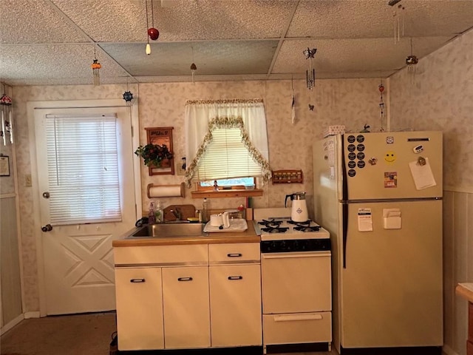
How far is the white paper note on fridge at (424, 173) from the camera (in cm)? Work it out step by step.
Edges: (419, 157), (429, 187)
Physical size ≈ 22.7 cm
Size in pixels = √((429 - 419)² + (187 - 157)²) = 32 px
Focal length ≈ 290 px
Depth = focal length × physical size / size in pixels = 290 × 22.7 / 32 = 205.7 cm
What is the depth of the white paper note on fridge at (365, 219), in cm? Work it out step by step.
Edges: (363, 207), (365, 231)
Physical size ≈ 17.4 cm
Size in pixels = √((365 - 363)² + (231 - 207)²) = 24 px
Depth = focal length × physical size / size in pixels = 290 × 17.4 / 24 = 210.2 cm
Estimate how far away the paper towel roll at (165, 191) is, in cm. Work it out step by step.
Edges: (146, 191), (184, 190)
Physical size ≈ 37.3 cm
Size in pixels = √((184 - 146)² + (191 - 190)²) = 38 px
Depth = focal length × physical size / size in pixels = 290 × 37.3 / 38 = 284.7 cm
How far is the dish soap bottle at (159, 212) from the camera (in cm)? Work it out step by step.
Edges: (158, 200), (160, 222)
Physical size ≈ 22.3 cm
Size in pixels = √((160 - 158)² + (222 - 200)²) = 22 px
Depth = focal length × physical size / size in pixels = 290 × 22.3 / 22 = 294.0 cm
